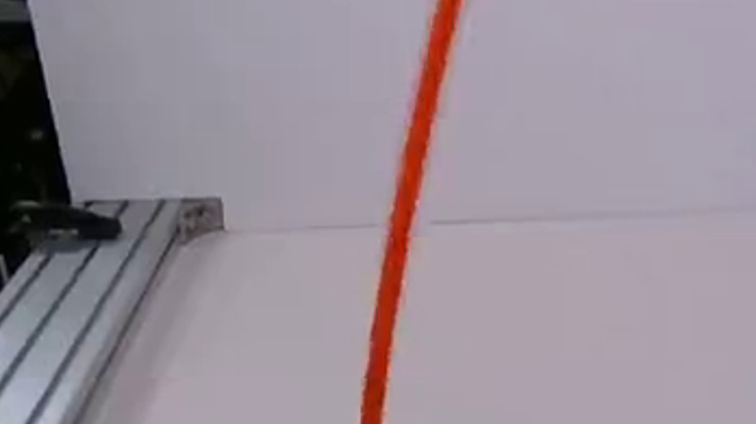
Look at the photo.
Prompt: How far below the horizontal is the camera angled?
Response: 28°

